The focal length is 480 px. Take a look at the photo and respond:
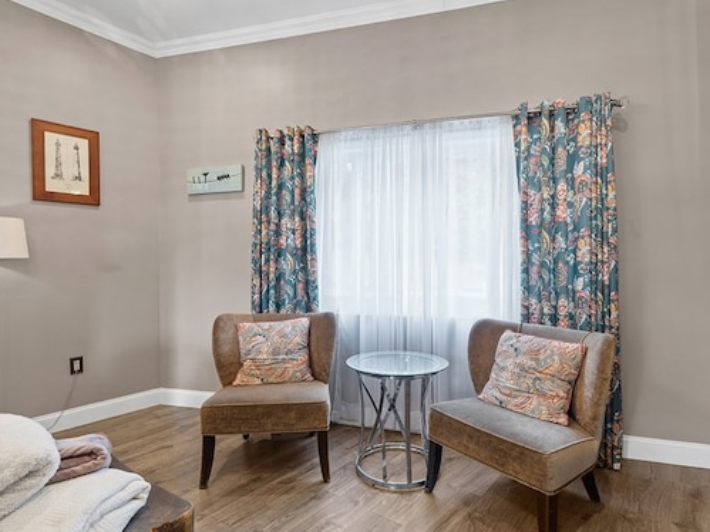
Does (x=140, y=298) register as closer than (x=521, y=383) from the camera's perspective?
No

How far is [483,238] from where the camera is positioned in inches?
123

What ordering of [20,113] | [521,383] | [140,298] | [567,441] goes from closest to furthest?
[567,441]
[521,383]
[20,113]
[140,298]

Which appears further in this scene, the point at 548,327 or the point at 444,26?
the point at 444,26

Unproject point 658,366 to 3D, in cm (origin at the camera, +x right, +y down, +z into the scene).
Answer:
(179, 59, 279)

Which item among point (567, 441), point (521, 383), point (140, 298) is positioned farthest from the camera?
point (140, 298)

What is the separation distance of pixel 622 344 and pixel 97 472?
2760 millimetres

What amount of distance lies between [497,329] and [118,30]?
3.58 metres

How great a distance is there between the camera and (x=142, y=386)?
3.97 metres

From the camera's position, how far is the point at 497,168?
3054mm

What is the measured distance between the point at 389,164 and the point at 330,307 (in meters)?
1.12

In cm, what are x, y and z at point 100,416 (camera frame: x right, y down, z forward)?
(-191, 113, 364)

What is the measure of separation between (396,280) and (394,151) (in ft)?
2.97

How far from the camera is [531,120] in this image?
294 centimetres

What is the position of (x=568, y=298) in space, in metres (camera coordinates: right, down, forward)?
(1.26, 0.19, 2.80)

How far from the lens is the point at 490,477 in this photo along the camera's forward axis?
2.64 meters

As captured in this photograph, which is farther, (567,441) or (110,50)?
(110,50)

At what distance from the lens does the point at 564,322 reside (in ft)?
9.20

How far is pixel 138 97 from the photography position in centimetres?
393

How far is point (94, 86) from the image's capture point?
363 centimetres

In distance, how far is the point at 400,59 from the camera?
3336 millimetres

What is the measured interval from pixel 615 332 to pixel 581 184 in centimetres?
87

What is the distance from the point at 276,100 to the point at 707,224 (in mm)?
2992
